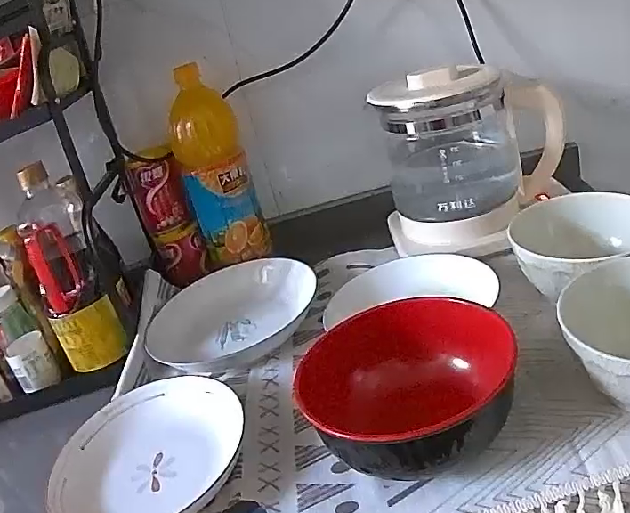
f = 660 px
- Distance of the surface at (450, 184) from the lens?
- 68.2 cm
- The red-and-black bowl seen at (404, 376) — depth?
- 52.2 cm
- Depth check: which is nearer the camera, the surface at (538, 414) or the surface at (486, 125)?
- the surface at (538, 414)
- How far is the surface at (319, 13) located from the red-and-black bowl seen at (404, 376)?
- 46.6 cm
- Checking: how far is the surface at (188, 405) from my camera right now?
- 60.0 cm
